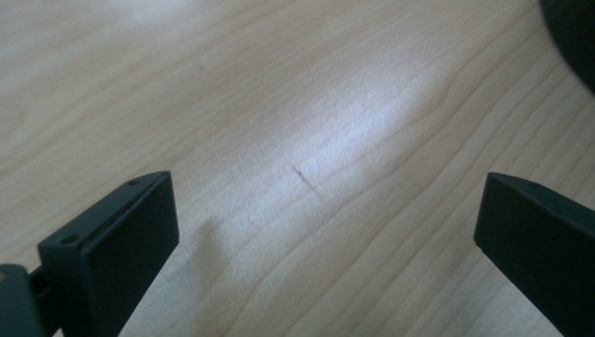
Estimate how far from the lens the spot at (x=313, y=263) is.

11.5 cm.

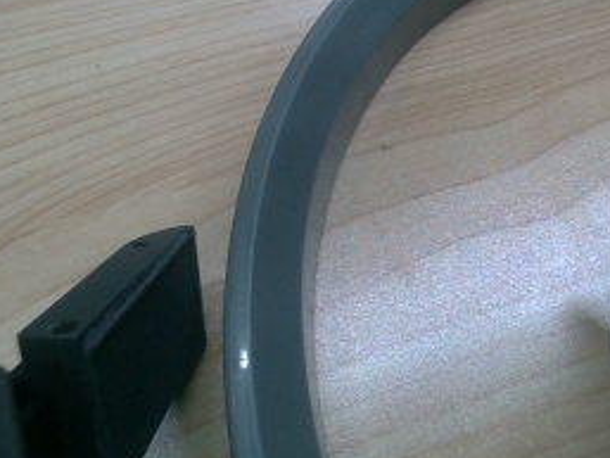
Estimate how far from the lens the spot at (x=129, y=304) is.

7.1 cm.

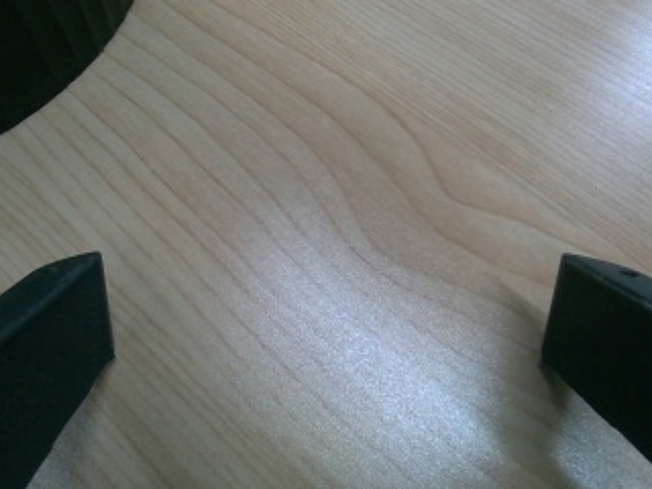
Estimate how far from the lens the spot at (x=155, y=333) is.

9.8 cm.

